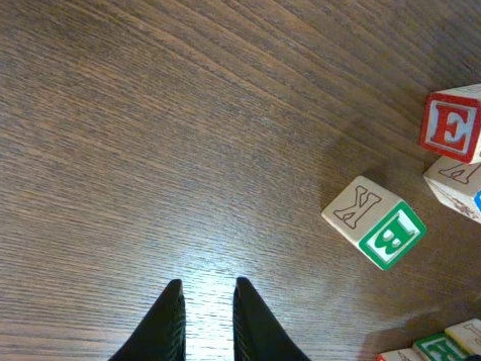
Q1. Would a gripper entering from the right border of the photo reach the red-edged block located at (x=479, y=114) sooner than one entering from the left border?
A1. yes

Q2. If an ultrasonic sensor beside the lens pinged both, which echo would return first: the red-edged block located at (x=479, y=114) or the green-edged block located at (x=437, y=346)?
A2. the red-edged block

Q3. With y measured downward from the top of the image, whose center has the lower y number, the green-edged block located at (x=437, y=346) or the red-edged block located at (x=479, y=114)?
A3. the red-edged block

Q4. Pulling a blind down over this picture from the top, which disappears first: the red-edged block located at (x=479, y=114) or the green-edged block located at (x=437, y=346)?
A4. the red-edged block

